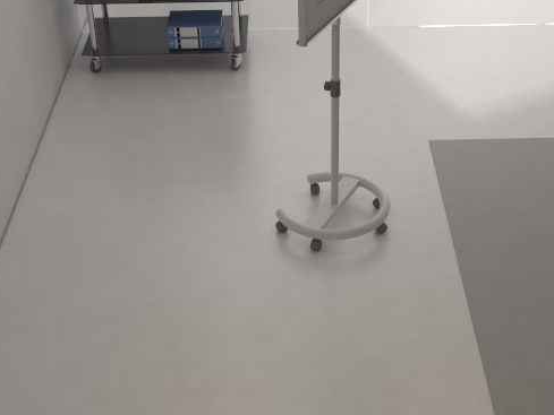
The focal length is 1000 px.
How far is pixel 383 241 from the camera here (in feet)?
15.2

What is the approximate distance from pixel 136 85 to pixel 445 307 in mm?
2652

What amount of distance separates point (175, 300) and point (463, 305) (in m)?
1.23

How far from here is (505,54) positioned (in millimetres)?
6279

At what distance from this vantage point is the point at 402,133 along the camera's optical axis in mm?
5478

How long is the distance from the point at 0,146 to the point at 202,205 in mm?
981

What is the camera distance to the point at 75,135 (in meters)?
5.56

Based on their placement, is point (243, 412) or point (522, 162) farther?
point (522, 162)

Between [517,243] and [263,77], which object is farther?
[263,77]

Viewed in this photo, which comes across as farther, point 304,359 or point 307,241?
point 307,241

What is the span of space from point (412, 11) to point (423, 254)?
256 cm

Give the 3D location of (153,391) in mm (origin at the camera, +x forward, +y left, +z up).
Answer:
(3844, 475, -710)

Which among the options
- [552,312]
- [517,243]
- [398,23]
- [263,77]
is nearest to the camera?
[552,312]

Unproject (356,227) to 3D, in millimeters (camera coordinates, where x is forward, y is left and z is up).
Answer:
(4540, -359, -93)

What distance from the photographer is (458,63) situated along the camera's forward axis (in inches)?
244

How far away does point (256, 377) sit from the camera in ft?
12.8

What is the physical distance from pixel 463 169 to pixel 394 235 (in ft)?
2.32

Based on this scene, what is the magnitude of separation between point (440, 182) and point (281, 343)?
144cm

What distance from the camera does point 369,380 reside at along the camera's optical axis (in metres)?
3.86

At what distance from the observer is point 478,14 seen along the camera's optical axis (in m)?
6.62

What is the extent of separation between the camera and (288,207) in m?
4.90

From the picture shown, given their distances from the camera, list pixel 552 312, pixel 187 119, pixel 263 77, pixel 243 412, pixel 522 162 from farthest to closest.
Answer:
pixel 263 77
pixel 187 119
pixel 522 162
pixel 552 312
pixel 243 412

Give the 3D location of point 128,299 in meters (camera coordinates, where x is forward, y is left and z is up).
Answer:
(4.33, 0.64, -0.40)
